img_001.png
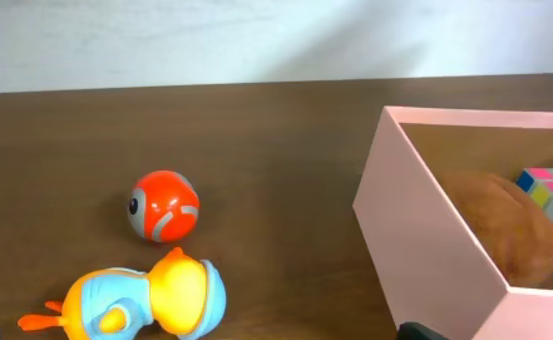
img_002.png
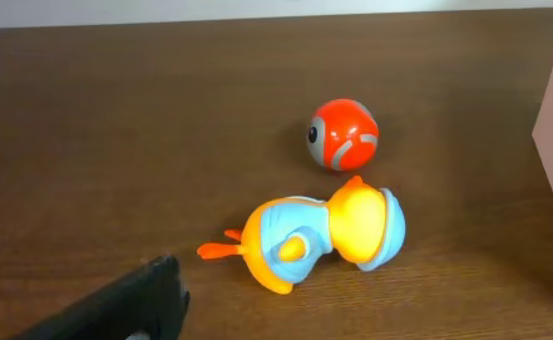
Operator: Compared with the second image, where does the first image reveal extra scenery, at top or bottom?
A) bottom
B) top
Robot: B) top
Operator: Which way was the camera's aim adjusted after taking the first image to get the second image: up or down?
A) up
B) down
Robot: B) down
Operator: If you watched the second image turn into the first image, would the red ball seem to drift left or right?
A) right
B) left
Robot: B) left
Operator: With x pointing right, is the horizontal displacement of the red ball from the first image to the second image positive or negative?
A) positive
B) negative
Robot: A) positive
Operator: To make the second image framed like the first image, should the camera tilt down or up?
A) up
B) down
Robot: A) up
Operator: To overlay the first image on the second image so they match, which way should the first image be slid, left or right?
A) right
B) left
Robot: A) right
